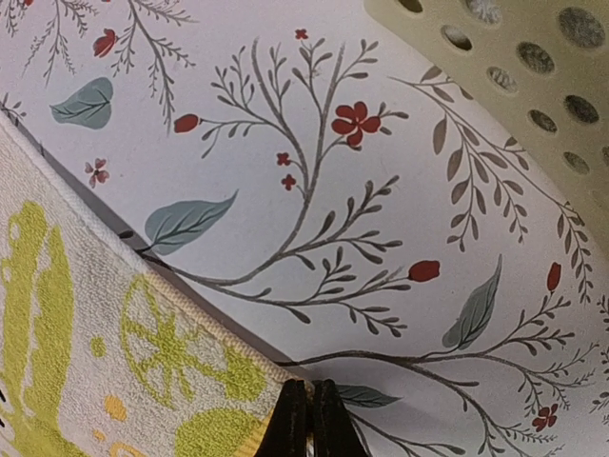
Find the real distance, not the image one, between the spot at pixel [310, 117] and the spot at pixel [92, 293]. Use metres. 0.094 meters.
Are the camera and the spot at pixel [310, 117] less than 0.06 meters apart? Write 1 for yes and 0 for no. 0
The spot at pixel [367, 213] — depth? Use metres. 0.091 meters.
